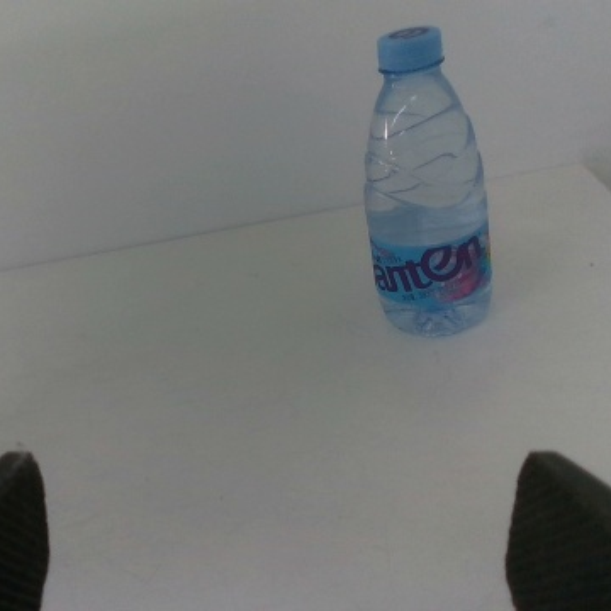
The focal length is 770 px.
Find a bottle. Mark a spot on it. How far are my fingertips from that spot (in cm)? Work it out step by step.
Where the fingertips would meet: pixel (280, 508), depth: about 11.9 cm
Bottle: pixel (425, 163), depth: about 38.8 cm
Ahead = object depth - fingertip depth = 38.8 - 11.9 = 26.9 cm
Right of the fingertips: about 8.8 cm
Down from the fingertips: about -10.2 cm
Distance = sqrt(ahead^2 + right^2 + down^2) = sqrt(26.9^2 + 8.8^2 + (-10.2)^2) = 30.1 cm
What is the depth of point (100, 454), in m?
0.41
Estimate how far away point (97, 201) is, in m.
0.64
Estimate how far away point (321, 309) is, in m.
0.49
